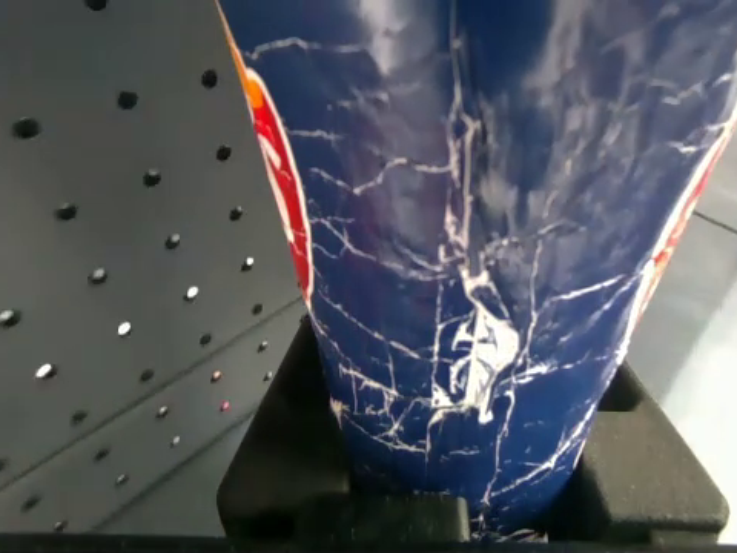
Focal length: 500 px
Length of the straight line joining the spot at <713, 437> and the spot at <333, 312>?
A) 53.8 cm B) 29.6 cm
B)
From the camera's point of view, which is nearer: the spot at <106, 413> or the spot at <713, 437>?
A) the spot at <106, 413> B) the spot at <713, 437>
A)
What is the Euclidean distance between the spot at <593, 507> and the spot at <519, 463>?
1.3 cm.
